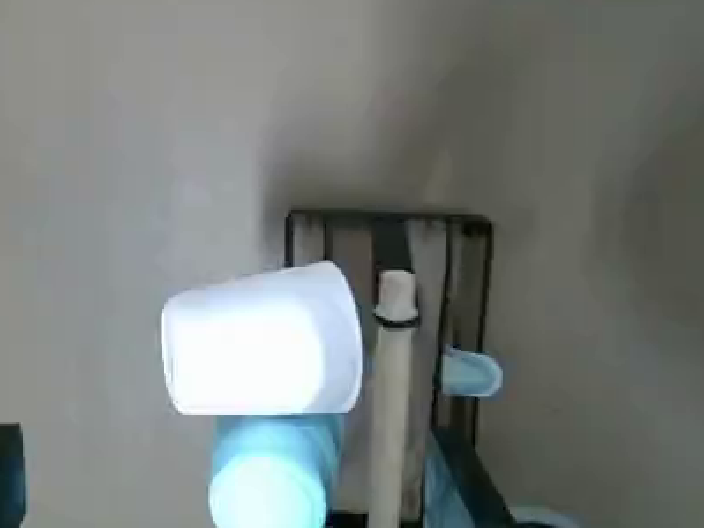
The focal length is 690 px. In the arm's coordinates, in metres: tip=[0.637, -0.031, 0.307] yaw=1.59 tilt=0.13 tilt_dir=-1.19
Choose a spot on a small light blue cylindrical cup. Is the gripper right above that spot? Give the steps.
Small light blue cylindrical cup: pixel (272, 463)
Spot straight below the gripper: (316, 211)
Error right in the picture ≈ -0.010 m
Error up in the picture ≈ -0.092 m
Picture right, in the arm's axes = (cos(yaw), sin(yaw)) = (cos(1.59), sin(1.59)) = (-0.019, 1.000)
Picture up, in the arm's axes = (-sin(yaw), cos(yaw)) = (-1.000, -0.019)
Move = error right × picture right + error up × picture up = -0.010 × (-0.019, 1.000) + (-0.092) × (-1.000, -0.019) = (0.092, -0.008) m
Target = tip + move = (0.637, -0.031) + (0.092, -0.008) = (0.729, -0.039) m
Length of the move = √(0.092² + (-0.008)²) = 0.092 m
Lined up (within 0.02 m)? 0.092 ≥ 0.02, so no
